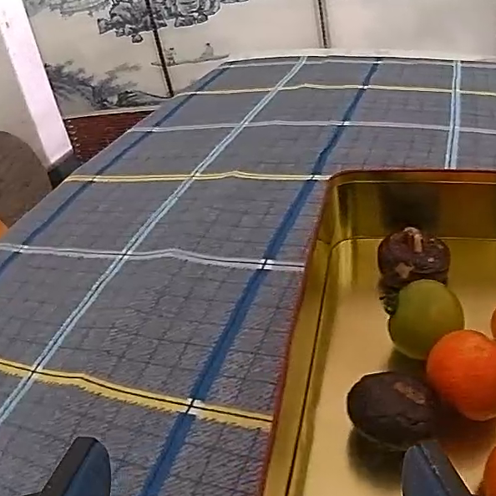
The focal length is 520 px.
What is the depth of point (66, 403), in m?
0.255
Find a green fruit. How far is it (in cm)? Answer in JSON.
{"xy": [429, 311], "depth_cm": 21.7}
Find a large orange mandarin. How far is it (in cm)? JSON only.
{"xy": [471, 372], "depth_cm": 18.5}
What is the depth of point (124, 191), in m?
0.423
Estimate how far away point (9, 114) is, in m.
1.548
